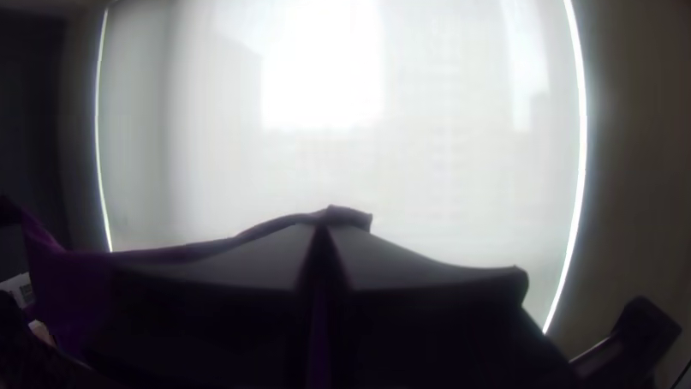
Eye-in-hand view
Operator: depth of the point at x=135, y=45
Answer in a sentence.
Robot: The distance from the camera to the point at x=135, y=45 is 85.2 centimeters.
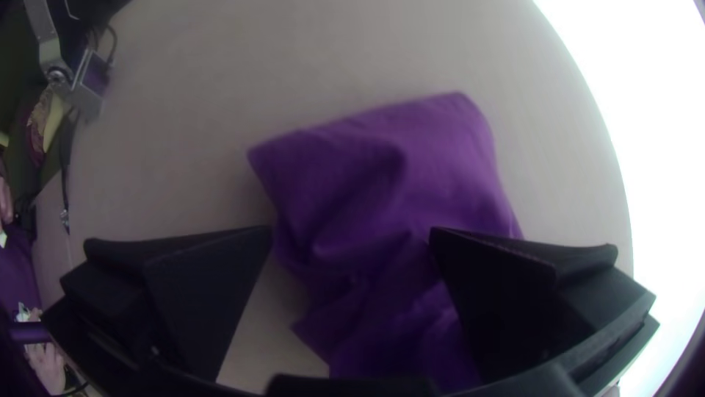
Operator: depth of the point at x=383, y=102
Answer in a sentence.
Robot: The distance from the camera to the point at x=383, y=102 is 20.0 centimeters.
